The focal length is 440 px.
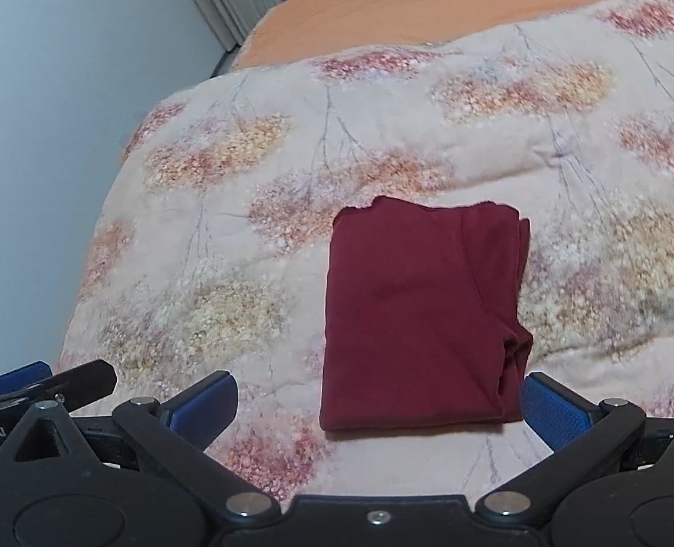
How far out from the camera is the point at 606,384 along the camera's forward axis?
1.220ft

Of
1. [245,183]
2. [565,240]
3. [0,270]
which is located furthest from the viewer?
[0,270]

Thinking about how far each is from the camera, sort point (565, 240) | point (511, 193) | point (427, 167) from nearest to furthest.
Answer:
point (565, 240) < point (511, 193) < point (427, 167)

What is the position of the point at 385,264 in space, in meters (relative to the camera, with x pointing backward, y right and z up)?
(-0.486, 0.054, 0.009)

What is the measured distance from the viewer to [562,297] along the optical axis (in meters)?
0.42

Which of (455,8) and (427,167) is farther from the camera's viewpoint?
(455,8)

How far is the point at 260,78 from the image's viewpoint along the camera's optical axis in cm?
81.7

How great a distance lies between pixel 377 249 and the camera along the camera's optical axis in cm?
49.8

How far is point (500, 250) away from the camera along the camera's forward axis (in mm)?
438

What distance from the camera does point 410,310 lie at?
1.485 ft

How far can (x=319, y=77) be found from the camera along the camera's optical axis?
74.7 centimetres

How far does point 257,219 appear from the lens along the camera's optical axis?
25.83 inches

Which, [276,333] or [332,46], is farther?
[332,46]

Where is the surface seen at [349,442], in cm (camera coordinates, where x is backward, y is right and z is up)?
(-43.2, 1.1, -17.3)

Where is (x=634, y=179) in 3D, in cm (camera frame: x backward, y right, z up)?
(-44.7, 36.3, 11.7)

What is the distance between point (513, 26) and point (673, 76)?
321 millimetres

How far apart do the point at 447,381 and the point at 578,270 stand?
19.0 cm

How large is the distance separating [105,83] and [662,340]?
2.20 metres

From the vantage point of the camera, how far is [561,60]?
0.60m

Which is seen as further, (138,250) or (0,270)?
(0,270)

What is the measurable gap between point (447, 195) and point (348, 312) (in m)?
0.22

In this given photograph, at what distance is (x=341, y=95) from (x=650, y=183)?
50.7cm

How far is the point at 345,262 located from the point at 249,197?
0.826 feet
